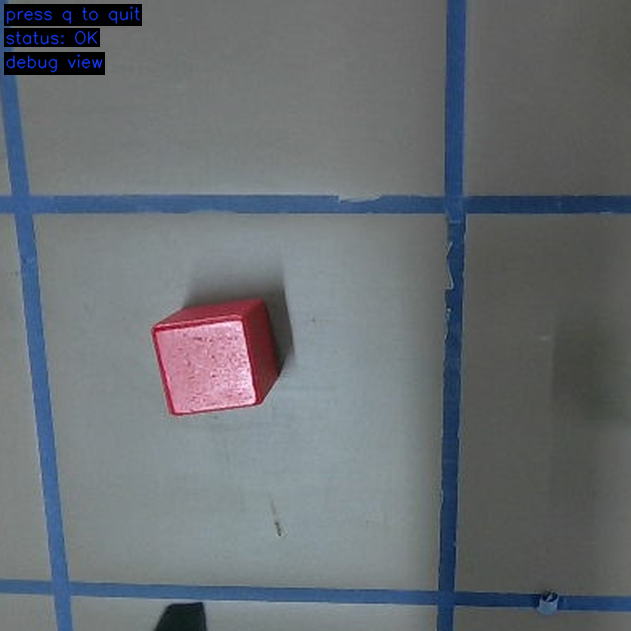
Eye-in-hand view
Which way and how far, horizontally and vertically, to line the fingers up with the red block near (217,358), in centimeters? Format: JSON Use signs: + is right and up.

{"right_cm": -9.1, "up_cm": 2.7}

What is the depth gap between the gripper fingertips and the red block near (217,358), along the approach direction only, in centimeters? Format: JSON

{"estimate_cm": 21.9}

